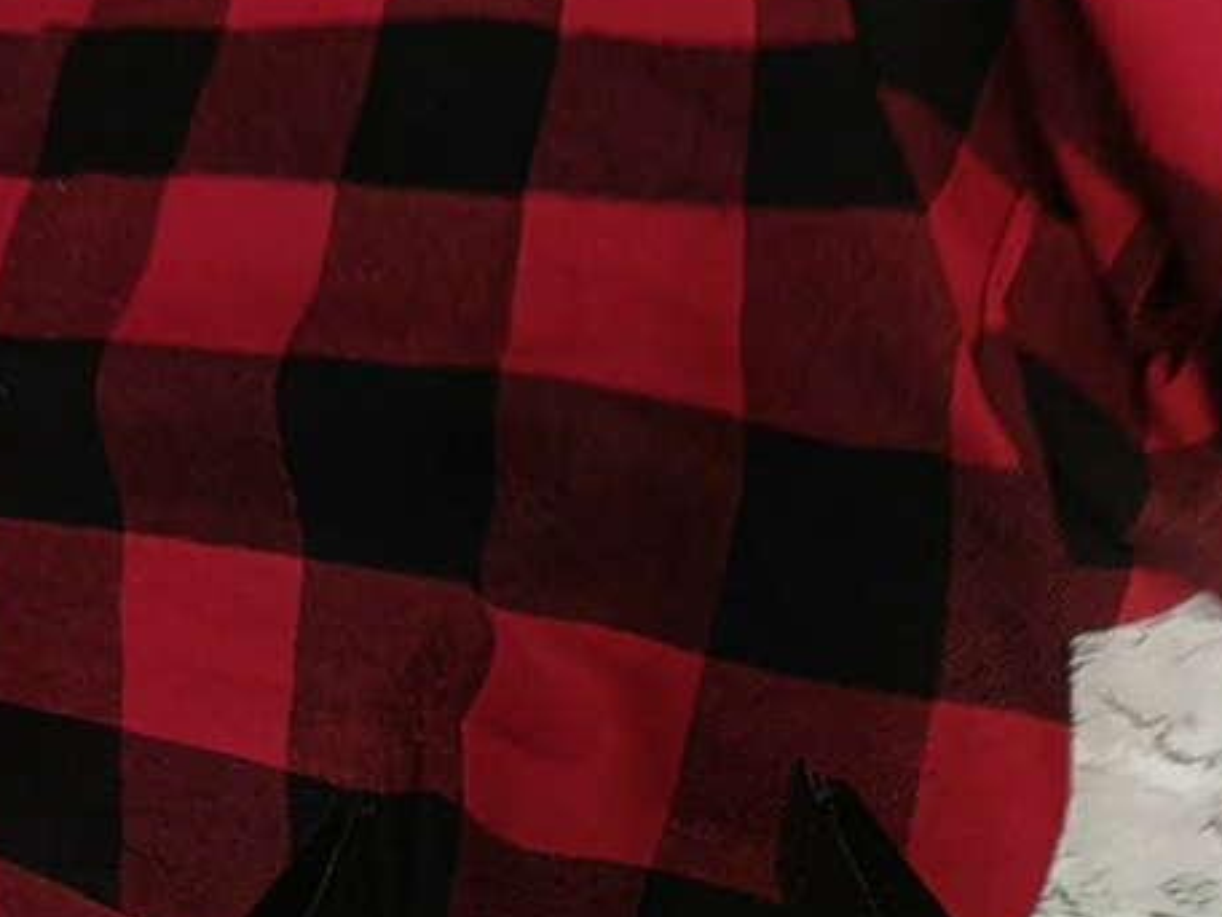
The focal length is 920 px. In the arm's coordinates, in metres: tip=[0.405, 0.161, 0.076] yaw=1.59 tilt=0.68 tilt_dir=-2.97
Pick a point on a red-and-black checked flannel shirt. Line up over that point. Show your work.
Red-and-black checked flannel shirt: at (526, 282)
Spot straight below the gripper: (602, 762)
Offset right in the image: about -0.012 m
Offset up in the image: about 0.084 m
Image right, in the arm's axes = (cos(yaw), sin(yaw)) = (cos(1.59), sin(1.59)) = (-0.019, 1.000)
Image up, in the arm's axes = (-sin(yaw), cos(yaw)) = (-1.000, -0.019)
Move = offset right * image right + offset up * image up = -0.012 * (-0.019, 1.000) + 0.084 * (-1.000, -0.019) = (-0.084, -0.014) m
Target = tip + move = (0.405, 0.161) + (-0.084, -0.014) = (0.321, 0.147) m
Distance to move = sqrt((-0.084)^2 + (-0.014)^2) = 0.085 m
Already lined up (within 0.02 m)? 0.085 >= 0.02, so no
